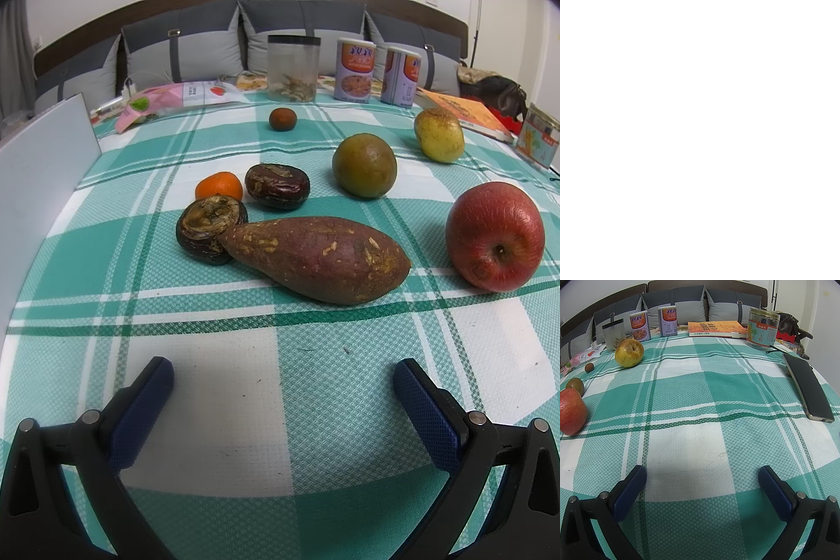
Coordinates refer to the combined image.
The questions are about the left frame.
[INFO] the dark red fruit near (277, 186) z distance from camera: 6.3 in
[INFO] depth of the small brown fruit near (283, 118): 10.0 in
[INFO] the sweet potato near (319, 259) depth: 4.2 in
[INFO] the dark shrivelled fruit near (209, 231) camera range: 5.3 in
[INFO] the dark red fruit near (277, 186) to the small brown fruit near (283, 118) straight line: 5.9 in
